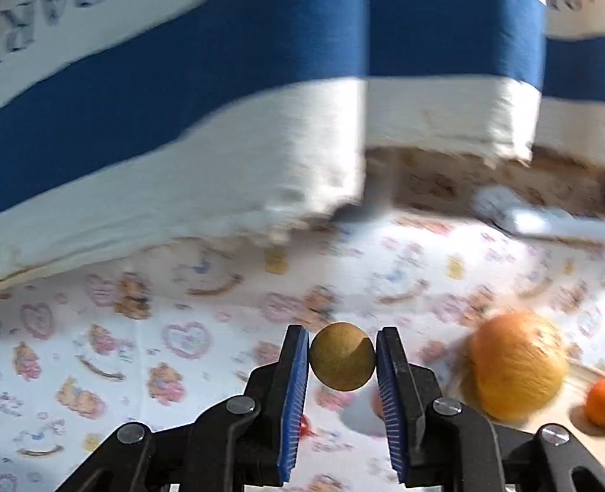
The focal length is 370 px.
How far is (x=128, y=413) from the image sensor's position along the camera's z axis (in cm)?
23.5

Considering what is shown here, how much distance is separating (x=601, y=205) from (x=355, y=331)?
15.85 inches

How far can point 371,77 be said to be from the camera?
0.186 m

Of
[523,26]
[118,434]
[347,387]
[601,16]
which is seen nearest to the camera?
[118,434]

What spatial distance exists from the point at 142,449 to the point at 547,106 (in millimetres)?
376

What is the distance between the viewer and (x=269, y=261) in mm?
237

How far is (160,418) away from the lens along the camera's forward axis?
0.237 meters

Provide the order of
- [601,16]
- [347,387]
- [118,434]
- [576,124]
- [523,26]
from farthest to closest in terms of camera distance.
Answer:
[576,124]
[601,16]
[523,26]
[347,387]
[118,434]

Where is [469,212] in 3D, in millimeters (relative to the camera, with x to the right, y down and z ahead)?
(156, -31, 314)

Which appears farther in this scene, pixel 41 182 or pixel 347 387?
pixel 41 182

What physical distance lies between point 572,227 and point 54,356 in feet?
1.470

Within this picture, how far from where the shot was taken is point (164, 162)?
5.98 inches

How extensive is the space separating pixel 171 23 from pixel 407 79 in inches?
5.27

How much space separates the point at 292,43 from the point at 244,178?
51 millimetres

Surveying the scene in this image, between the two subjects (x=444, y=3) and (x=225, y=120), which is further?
(x=444, y=3)

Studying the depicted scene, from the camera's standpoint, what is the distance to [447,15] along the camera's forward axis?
0.165m

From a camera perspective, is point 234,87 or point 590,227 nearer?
point 234,87

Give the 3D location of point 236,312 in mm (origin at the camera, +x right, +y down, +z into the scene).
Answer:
(-46, 46, 246)

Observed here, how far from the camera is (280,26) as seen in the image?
11.1cm

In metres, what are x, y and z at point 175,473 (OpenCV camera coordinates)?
(-0.030, 0.051, 0.067)

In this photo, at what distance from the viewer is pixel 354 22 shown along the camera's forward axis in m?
0.118

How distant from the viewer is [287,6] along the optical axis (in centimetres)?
10.9

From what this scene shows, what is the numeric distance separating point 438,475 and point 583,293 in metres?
0.337
